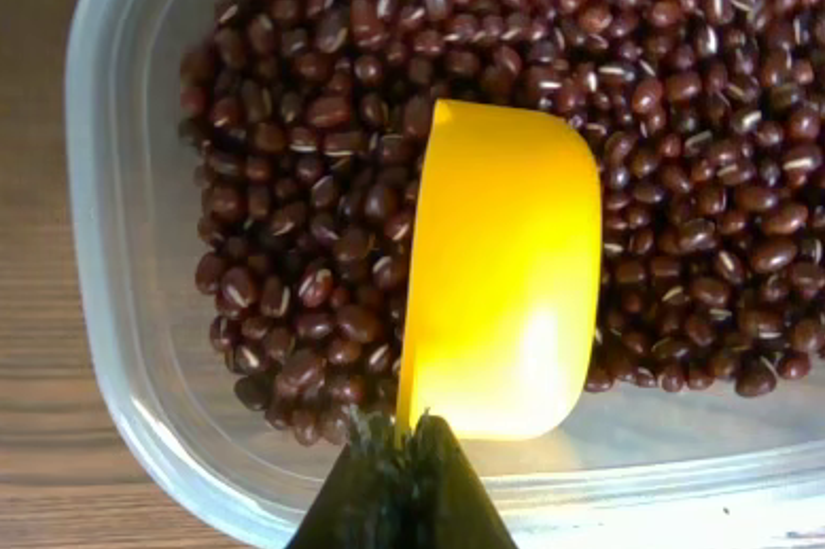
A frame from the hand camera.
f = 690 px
The bright yellow scoop at [499, 323] — how long is it? Measure in cm. Roughly 5.7 centimeters.
